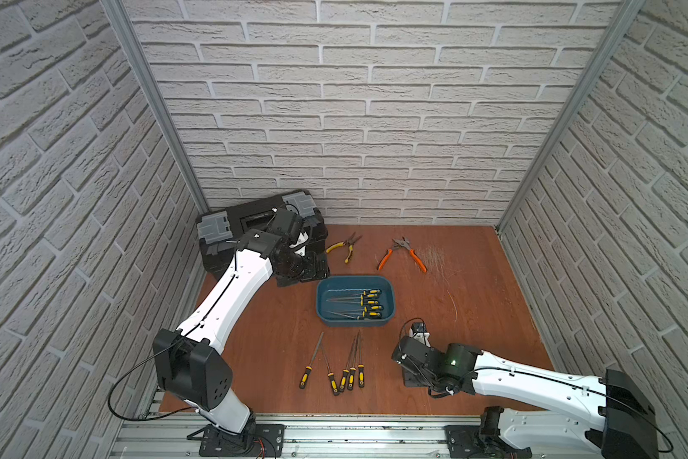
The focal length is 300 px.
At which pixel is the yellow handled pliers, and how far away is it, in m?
(350, 241), 1.173 m
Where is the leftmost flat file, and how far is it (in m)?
(304, 380), 0.840 m
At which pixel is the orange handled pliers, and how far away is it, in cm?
(398, 244), 116.3 cm
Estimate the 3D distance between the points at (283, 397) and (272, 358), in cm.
11.6
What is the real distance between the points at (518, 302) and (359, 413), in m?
0.639
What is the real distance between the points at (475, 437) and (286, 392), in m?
0.497
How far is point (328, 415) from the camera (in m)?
0.812
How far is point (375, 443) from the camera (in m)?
0.768
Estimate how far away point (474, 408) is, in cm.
81.2
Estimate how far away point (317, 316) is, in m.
0.903
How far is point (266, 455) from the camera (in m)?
0.730
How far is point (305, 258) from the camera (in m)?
0.724
